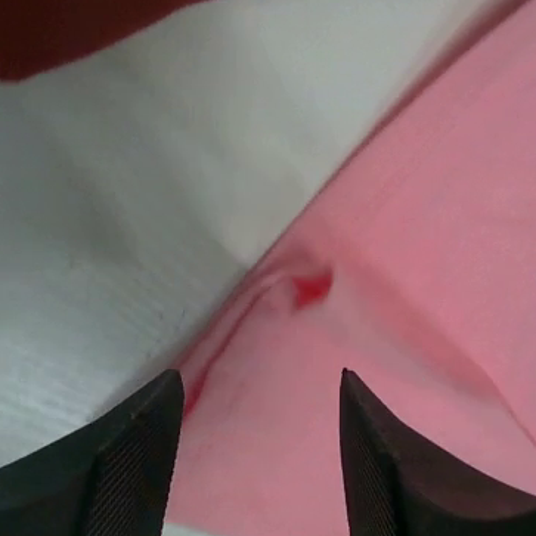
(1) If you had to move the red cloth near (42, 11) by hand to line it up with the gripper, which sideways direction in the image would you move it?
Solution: right
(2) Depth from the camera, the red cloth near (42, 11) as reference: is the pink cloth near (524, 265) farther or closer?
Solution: farther
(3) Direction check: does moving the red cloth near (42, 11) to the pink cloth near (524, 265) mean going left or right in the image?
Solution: right
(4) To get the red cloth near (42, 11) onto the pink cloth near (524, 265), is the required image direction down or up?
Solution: down
